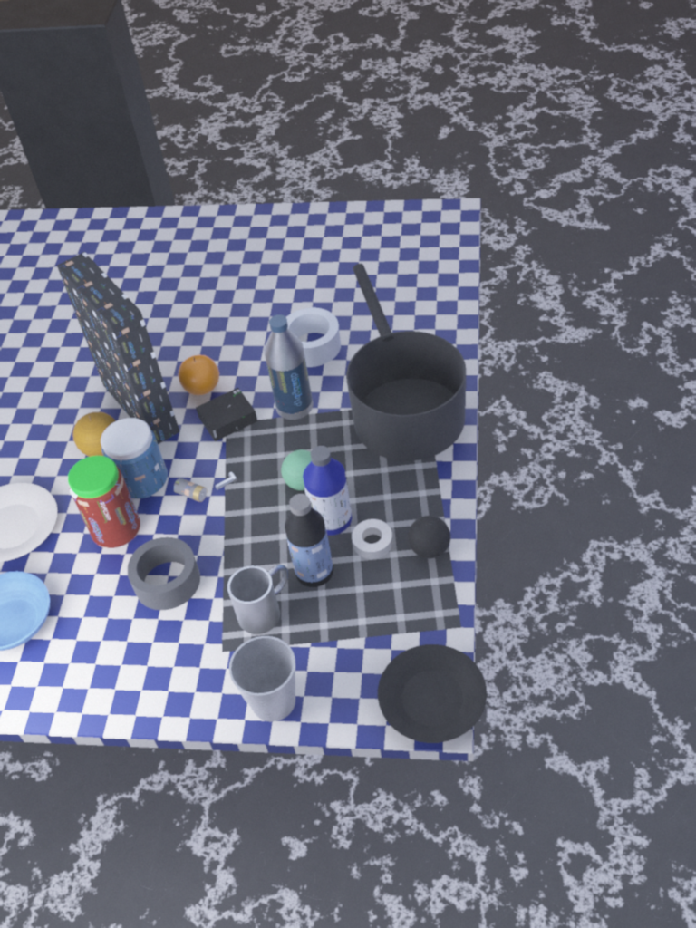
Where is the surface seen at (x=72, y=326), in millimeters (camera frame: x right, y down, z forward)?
(-545, -271, 2083)

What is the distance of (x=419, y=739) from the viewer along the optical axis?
1433mm

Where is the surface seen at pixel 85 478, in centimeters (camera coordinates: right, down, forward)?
(-40.5, 2.3, 162.5)

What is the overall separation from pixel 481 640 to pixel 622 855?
20.24 inches

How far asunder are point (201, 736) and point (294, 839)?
0.631 m

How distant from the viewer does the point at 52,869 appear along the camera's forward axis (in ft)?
6.637

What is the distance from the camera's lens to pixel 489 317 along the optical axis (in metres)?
2.896

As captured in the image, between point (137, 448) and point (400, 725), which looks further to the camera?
point (137, 448)

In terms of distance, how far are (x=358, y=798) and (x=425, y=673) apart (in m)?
0.651

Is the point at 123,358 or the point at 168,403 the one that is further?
the point at 168,403

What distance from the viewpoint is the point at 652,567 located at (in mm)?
2330

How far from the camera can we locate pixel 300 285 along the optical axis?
209.7 centimetres

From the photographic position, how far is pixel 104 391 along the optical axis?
1956 millimetres

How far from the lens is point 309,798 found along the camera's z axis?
206.5 centimetres

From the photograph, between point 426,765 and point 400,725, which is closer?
point 400,725

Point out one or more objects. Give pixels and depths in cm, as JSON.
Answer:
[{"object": "jar", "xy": [103, 501], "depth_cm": 162.5}, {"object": "pot", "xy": [405, 389], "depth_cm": 188.1}]

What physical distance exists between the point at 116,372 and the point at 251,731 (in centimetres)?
66.8

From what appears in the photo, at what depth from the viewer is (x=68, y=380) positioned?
1.986 metres
